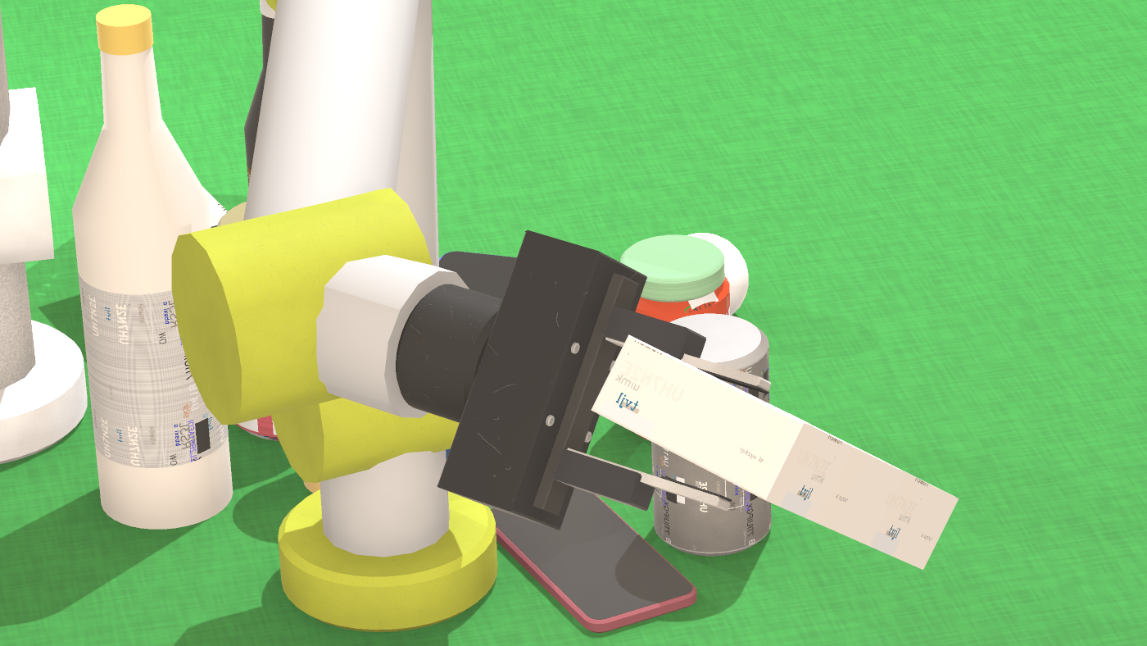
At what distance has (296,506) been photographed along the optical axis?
2.364 metres

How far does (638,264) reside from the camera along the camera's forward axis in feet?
8.028

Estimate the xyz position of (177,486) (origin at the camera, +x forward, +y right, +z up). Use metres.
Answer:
(2.405, -0.224, -0.092)

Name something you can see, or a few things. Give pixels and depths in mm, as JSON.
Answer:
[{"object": "phone", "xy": [596, 565], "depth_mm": 2348}, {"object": "box", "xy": [773, 453], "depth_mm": 1752}]

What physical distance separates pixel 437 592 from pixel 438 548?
2.8 centimetres

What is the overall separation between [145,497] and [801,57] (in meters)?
0.740

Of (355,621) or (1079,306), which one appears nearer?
(355,621)

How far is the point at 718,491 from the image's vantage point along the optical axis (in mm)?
2345

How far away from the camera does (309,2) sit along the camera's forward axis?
206.6cm

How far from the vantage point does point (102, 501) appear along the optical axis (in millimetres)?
2437

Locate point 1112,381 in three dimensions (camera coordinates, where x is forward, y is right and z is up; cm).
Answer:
(253.1, 32.0, -3.5)

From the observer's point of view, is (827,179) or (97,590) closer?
(97,590)

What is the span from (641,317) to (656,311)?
21.86 inches

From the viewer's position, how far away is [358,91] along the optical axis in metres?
2.025

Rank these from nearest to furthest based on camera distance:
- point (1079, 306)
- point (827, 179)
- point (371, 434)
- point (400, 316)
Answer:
point (400, 316) → point (371, 434) → point (1079, 306) → point (827, 179)

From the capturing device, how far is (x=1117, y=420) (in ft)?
8.166

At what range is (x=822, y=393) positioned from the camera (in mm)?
2531

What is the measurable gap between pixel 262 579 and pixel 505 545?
0.137 meters
